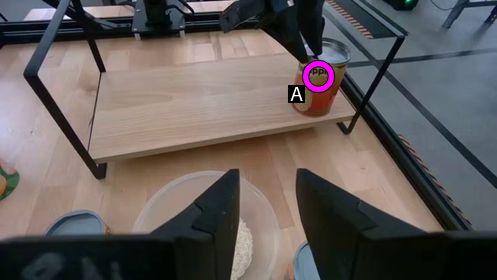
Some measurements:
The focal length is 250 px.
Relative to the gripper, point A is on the right.
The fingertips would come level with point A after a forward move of 265 mm.
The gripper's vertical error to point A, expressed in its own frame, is 13 mm up.
